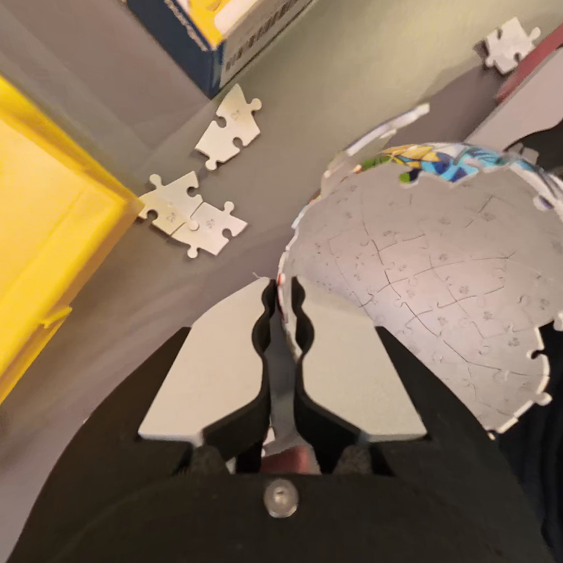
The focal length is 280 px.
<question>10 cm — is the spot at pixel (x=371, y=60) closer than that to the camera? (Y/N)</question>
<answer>N</answer>
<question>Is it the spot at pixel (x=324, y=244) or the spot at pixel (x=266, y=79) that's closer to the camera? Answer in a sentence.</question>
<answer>The closer one is the spot at pixel (x=324, y=244).</answer>
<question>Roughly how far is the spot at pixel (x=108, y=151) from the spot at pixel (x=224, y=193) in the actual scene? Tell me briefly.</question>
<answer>Close to 6.1 cm.</answer>
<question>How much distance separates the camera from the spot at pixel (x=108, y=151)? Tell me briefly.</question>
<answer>15.2 cm from the camera.</answer>
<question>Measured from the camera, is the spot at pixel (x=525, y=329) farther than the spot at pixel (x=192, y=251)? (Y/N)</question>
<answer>N</answer>
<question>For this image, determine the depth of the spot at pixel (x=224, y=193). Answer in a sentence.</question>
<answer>I'd say 17.0 cm.</answer>
